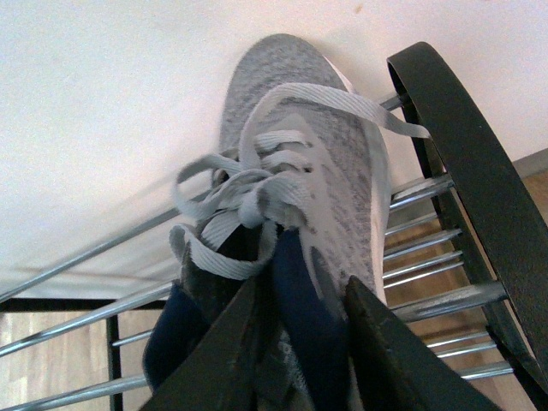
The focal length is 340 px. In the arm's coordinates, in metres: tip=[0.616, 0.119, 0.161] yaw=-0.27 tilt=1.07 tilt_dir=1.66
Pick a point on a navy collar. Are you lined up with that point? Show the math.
Navy collar: at (291, 282)
Where the gripper would land if lowered straight down: (301, 285)
Error right in the picture ≈ 0.007 m (measured in the arm's xy plane; from this camera angle, the point appears left of the landing spot)
Error up in the picture ≈ -0.003 m
Picture right, in the arm's axes = (cos(yaw), sin(yaw)) = (cos(-0.27), sin(-0.27)) = (0.964, -0.267)
Picture up, in the arm's axes = (-sin(yaw), cos(yaw)) = (0.267, 0.964)
Move = error right · picture right + error up · picture up = 0.007 · (0.964, -0.267) + (-0.003) · (0.267, 0.964) = (0.006, -0.005) m
New position = tip + move = (0.616, 0.119) + (0.006, -0.005) = (0.622, 0.114) m
Length of the move = √(0.006² + (-0.005)²) = 0.008 m
Lined up (within 0.02 m)? 0.008 < 0.02, so yes
